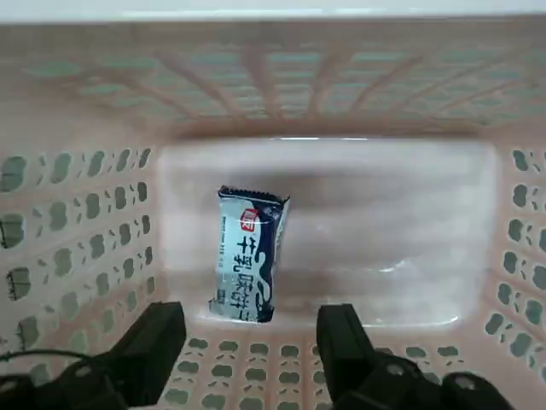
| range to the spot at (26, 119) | 11.0 cm |
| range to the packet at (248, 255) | 22.0 cm |
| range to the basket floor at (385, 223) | 23.3 cm |
